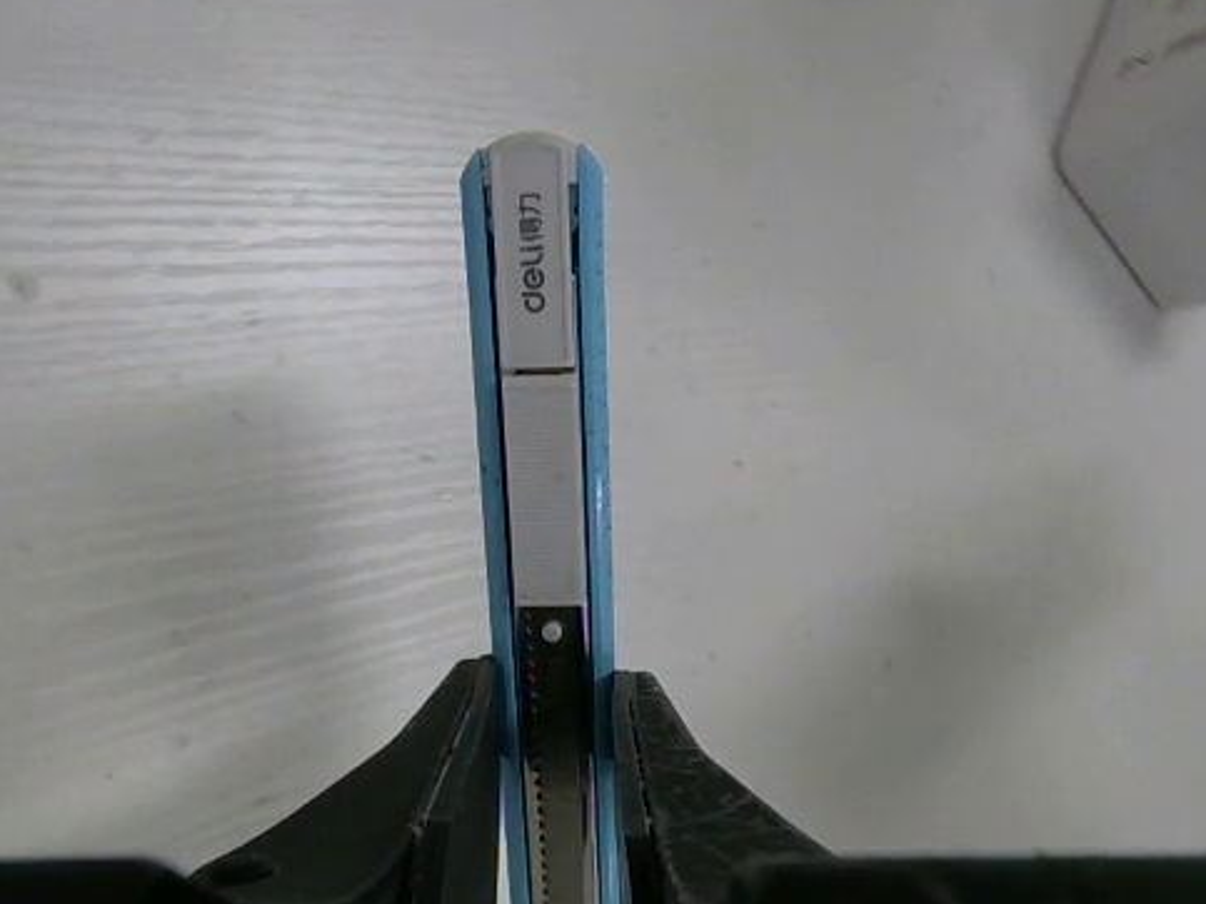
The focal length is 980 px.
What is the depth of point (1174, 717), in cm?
38.9
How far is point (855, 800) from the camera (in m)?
0.287
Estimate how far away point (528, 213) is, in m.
0.126
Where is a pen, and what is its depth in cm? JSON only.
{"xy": [540, 468], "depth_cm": 13.6}
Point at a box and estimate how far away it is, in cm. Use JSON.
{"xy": [1192, 171], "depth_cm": 30.6}
